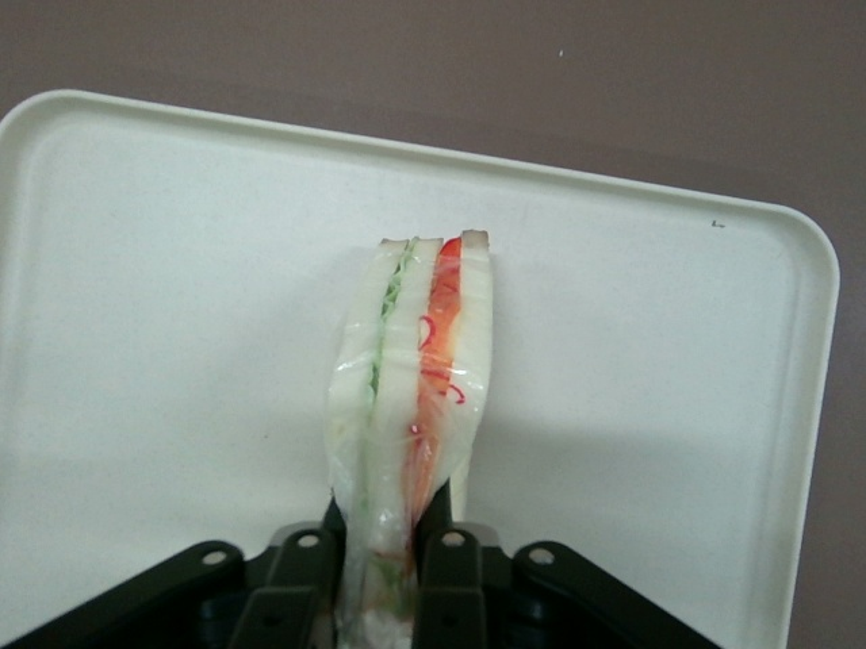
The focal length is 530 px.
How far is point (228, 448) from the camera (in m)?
0.235
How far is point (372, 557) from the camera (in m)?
0.124
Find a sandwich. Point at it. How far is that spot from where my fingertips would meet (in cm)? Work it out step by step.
Where the fingertips would meet: pixel (397, 499), depth: about 16.3 cm
Sandwich: pixel (413, 392), depth: about 14.2 cm
Ahead = object depth - fingertip depth = 14.2 - 16.3 = -2.1 cm
Right of the fingertips: about 0.6 cm
Down from the fingertips: about -3.6 cm
Total distance = sqrt(ahead^2 + right^2 + down^2) = sqrt((-2.1)^2 + 0.6^2 + (-3.6)^2) = 4.2 cm
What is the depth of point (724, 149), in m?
0.246
